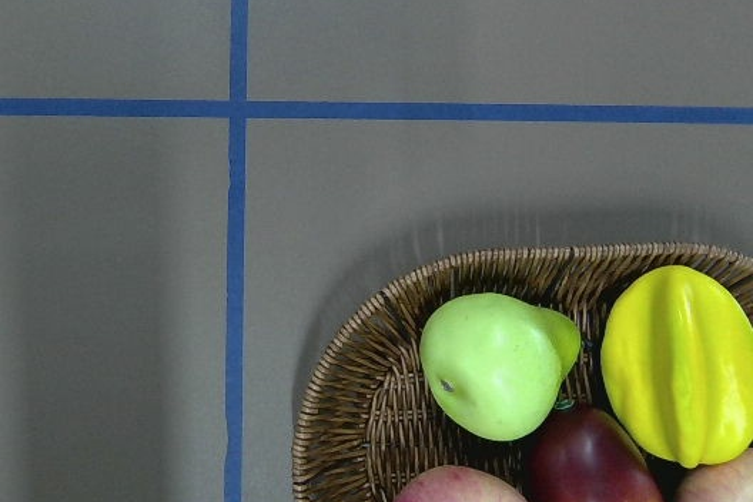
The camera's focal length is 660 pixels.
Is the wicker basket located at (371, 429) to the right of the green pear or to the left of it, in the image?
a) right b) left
b
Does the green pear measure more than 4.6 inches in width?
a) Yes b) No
b
